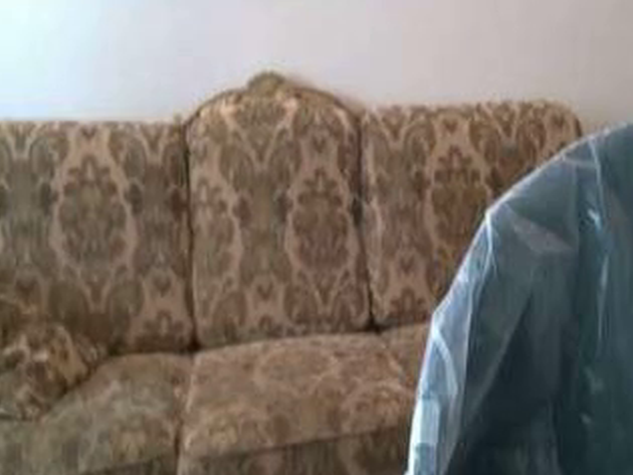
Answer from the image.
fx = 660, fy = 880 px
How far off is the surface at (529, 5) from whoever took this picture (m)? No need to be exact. about 2.4 m
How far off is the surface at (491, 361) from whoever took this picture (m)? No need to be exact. about 0.2 m
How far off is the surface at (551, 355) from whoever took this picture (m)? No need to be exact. about 0.2 m
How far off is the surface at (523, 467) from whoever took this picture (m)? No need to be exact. about 0.2 m
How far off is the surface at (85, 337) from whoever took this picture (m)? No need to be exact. about 1.9 m
